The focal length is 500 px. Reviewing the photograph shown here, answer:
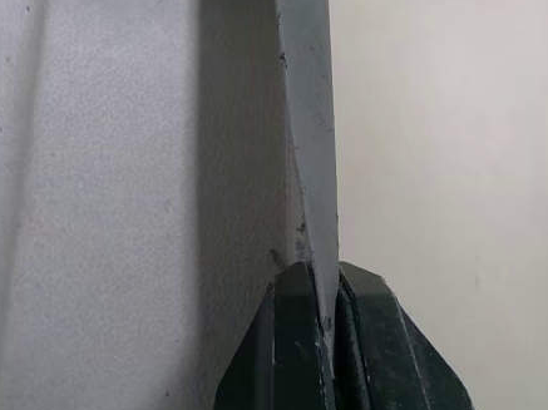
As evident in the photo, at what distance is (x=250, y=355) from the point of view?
0.219ft

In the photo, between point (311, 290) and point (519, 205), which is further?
point (519, 205)

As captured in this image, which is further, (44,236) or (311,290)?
(44,236)

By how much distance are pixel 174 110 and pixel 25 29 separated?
0.04m

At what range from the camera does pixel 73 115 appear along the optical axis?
12.0 centimetres

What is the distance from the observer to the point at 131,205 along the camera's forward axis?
0.11m

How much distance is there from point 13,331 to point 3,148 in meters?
0.04

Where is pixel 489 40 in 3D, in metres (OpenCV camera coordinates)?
(0.059, -0.045, 0.136)

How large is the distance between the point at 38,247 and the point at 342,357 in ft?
0.24

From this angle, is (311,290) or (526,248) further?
(526,248)

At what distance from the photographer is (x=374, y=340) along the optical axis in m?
0.07

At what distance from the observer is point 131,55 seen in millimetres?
126

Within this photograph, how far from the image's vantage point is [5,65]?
123mm

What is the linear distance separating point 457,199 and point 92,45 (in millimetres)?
99

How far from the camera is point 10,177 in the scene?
0.11 m

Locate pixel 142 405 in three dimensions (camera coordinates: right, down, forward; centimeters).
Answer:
(-2.6, 4.0, 9.6)

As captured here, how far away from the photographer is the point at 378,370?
2.47 inches

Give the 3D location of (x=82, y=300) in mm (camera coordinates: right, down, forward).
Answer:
(-41, 20, 104)

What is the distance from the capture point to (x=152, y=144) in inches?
4.67

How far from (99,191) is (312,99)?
0.05m

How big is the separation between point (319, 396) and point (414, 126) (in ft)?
0.28
